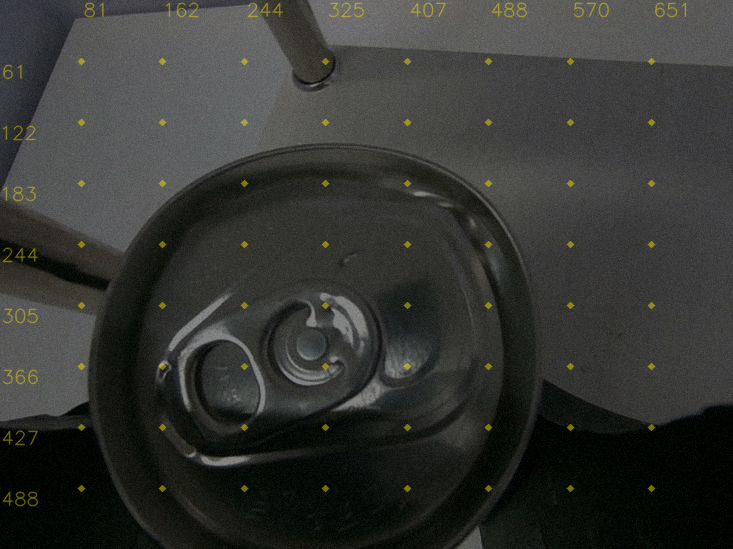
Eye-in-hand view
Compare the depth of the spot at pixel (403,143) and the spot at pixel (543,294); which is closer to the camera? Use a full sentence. Measured from the camera, the closer of the spot at pixel (403,143) and the spot at pixel (543,294) is the spot at pixel (543,294).
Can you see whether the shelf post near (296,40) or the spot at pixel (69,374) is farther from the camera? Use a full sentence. Comparing the spot at pixel (69,374) and the shelf post near (296,40), the more distant object is the spot at pixel (69,374).
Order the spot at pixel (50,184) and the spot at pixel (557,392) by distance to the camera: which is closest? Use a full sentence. When the spot at pixel (50,184) and the spot at pixel (557,392) are compared by distance to the camera, the closer is the spot at pixel (557,392).
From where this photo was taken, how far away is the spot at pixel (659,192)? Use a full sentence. Measured from the camera, the spot at pixel (659,192) is 19.3 cm away.
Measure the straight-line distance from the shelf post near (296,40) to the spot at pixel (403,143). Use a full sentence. Going straight from the shelf post near (296,40) to the spot at pixel (403,143) covers 7.6 cm.
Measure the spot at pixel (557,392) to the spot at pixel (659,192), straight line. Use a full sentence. The straight-line distance between the spot at pixel (557,392) and the spot at pixel (659,192) is 15.0 cm.
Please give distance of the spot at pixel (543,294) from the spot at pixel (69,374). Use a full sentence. As the crow flies, the spot at pixel (543,294) to the spot at pixel (69,374) is 32.1 cm.
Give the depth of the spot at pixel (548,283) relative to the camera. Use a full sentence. The spot at pixel (548,283) appears at a camera distance of 19.4 cm.
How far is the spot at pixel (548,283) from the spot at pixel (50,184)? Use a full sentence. The distance from the spot at pixel (548,283) to the spot at pixel (50,184) is 39.9 cm.
